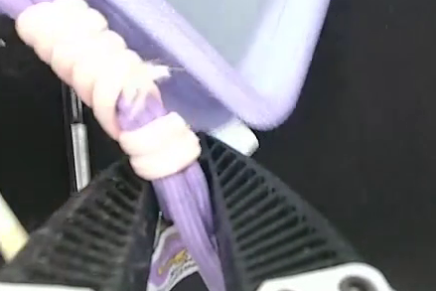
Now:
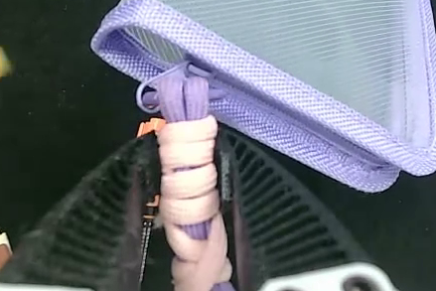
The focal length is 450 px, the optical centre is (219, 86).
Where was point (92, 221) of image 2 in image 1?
on the gripper
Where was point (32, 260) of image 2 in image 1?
on the gripper
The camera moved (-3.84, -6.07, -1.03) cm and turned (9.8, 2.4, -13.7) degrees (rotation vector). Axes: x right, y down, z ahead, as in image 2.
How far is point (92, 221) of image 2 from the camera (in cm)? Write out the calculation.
In image 1: it moves with the camera, so can't triangulate
Depth by eye ≈ 9.3 cm
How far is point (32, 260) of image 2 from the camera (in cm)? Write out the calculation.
In image 1: it moves with the camera, so can't triangulate
Depth by eye ≈ 8.2 cm
